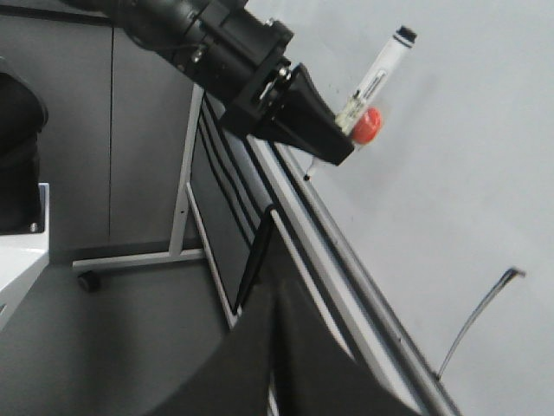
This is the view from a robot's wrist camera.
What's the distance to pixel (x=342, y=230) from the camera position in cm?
45.9 cm
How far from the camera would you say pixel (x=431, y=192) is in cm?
34.0 cm
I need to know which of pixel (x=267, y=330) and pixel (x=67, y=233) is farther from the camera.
pixel (x=67, y=233)
